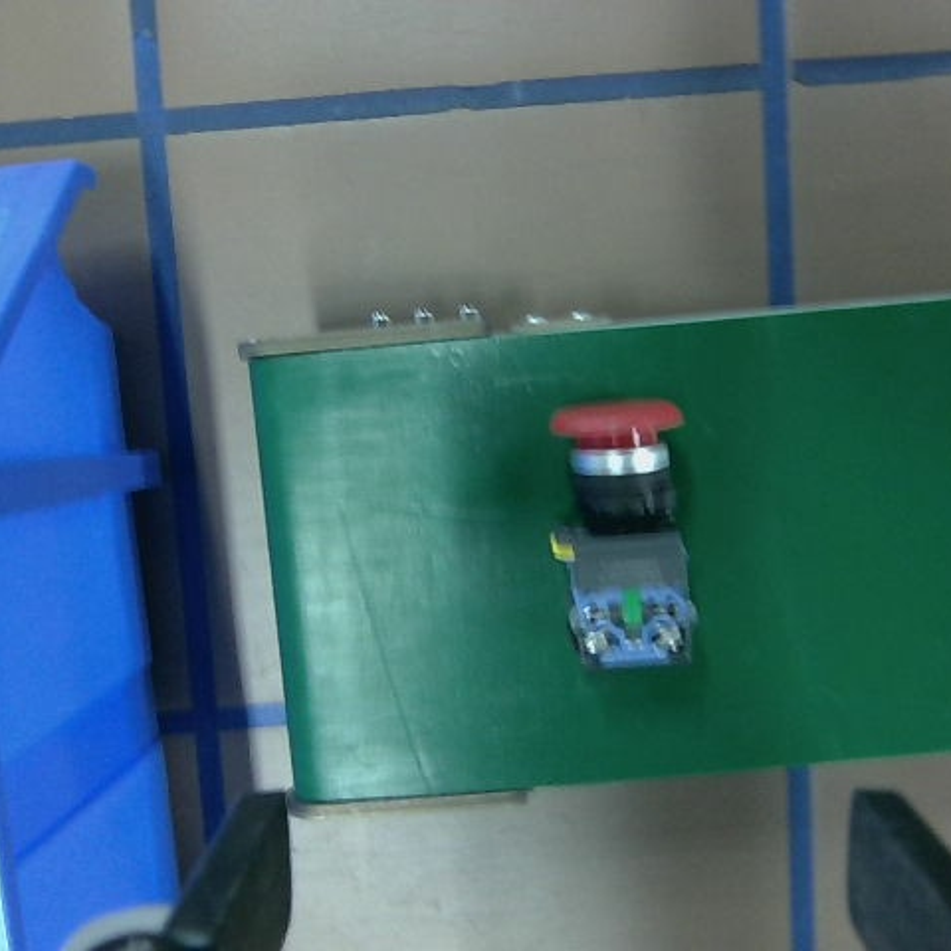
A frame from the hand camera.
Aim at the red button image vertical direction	Up
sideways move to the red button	0.024m to the right
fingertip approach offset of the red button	0.136m
